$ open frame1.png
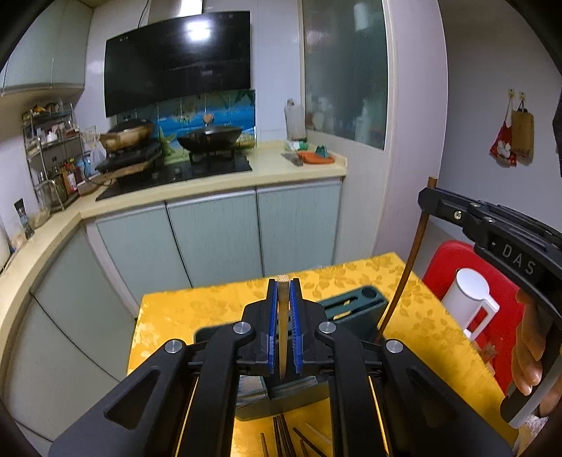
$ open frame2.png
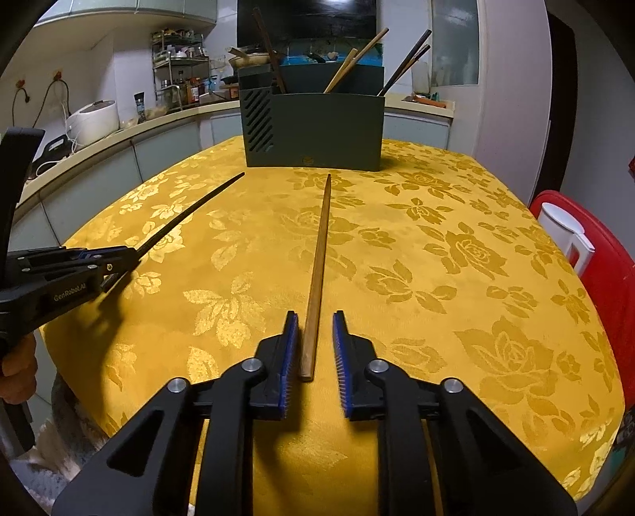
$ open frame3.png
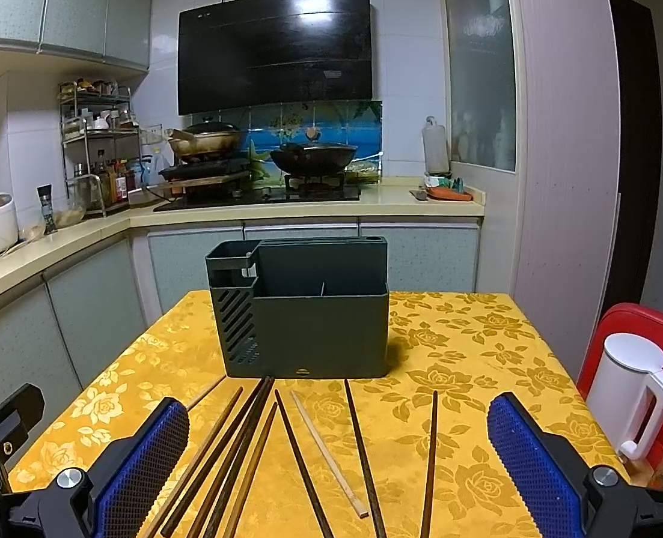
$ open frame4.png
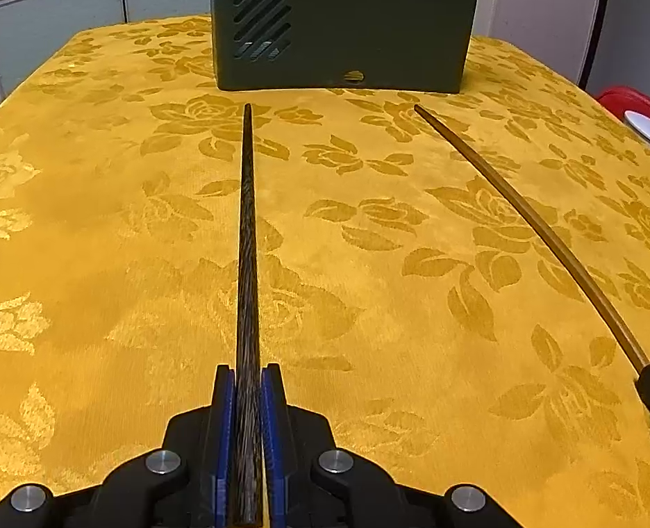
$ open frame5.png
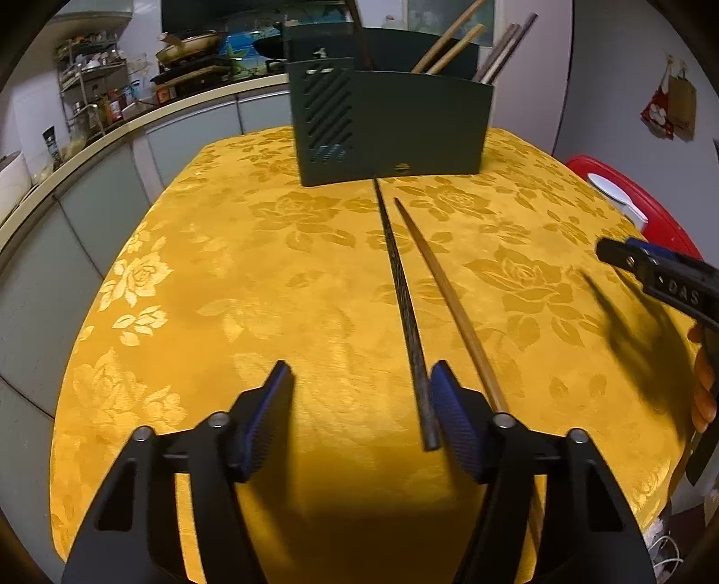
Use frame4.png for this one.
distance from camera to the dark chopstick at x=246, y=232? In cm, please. 18.0cm
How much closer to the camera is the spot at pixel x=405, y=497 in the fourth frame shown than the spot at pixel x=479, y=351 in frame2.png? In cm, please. 3.6cm
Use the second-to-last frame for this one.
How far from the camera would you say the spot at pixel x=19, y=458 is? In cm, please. 9.5cm
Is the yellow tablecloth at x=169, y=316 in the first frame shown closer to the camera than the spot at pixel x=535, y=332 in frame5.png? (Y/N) N
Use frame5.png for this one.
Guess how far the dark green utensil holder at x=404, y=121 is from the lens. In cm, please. 22.2cm
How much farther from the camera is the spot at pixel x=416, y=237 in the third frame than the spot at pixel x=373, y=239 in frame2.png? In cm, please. 92.5cm
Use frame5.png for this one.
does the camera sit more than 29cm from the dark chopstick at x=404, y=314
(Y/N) N
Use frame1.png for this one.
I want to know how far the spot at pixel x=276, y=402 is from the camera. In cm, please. 18.1cm
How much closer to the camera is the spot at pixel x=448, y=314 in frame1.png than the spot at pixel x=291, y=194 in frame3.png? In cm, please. 95.2cm
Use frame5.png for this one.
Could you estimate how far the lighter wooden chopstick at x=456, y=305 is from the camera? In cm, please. 15.1cm
